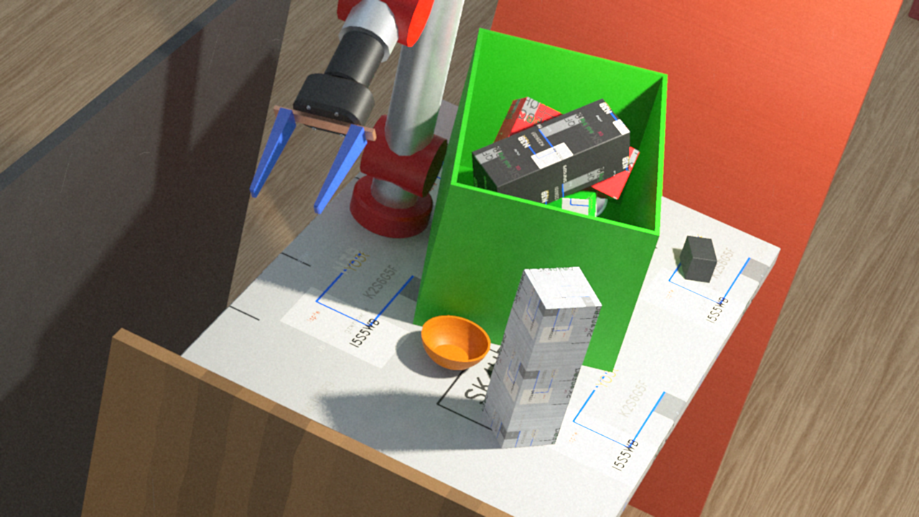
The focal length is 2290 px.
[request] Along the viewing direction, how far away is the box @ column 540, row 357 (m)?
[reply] 2.65 meters
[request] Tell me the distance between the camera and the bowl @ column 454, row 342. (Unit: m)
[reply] 2.86 meters
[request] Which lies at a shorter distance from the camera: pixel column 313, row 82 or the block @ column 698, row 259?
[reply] Pixel column 313, row 82
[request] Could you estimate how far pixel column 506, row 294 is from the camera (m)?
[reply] 2.84 meters
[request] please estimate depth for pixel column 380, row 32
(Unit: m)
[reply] 2.59 meters
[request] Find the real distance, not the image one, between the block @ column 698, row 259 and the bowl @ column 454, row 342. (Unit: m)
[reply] 0.40 meters
